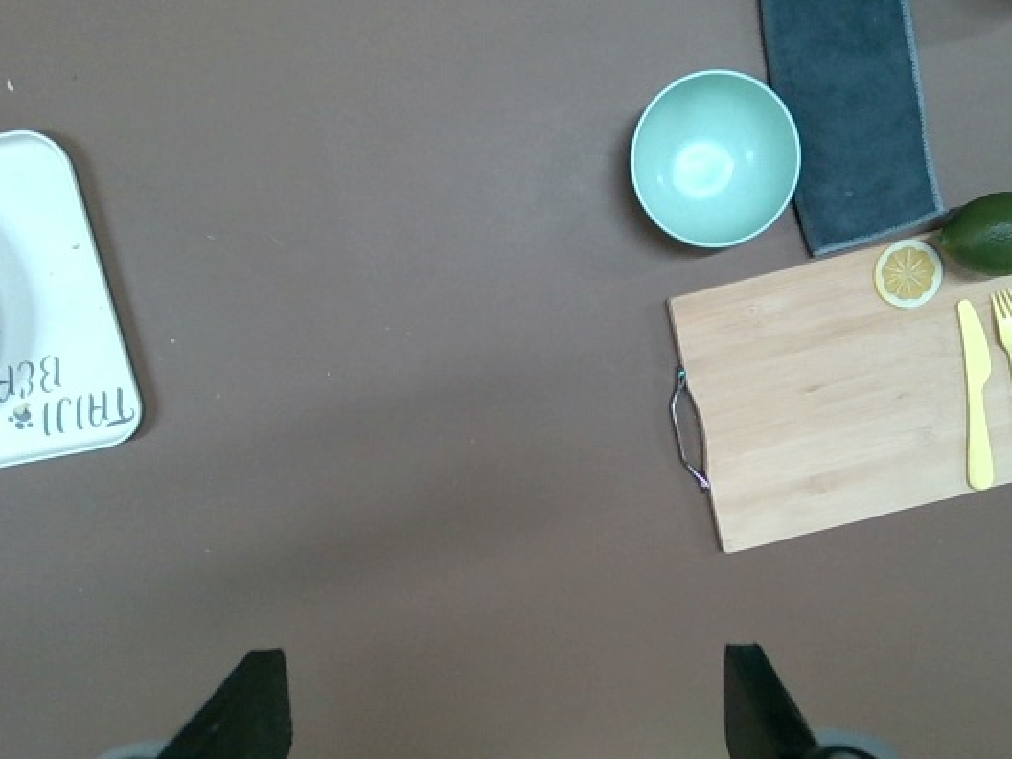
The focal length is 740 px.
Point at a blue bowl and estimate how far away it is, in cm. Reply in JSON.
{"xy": [717, 144], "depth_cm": 60.8}
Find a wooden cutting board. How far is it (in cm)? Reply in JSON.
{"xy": [828, 390], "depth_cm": 64.7}
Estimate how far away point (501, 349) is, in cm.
64.0
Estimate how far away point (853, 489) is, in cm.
66.3
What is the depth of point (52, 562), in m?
0.65
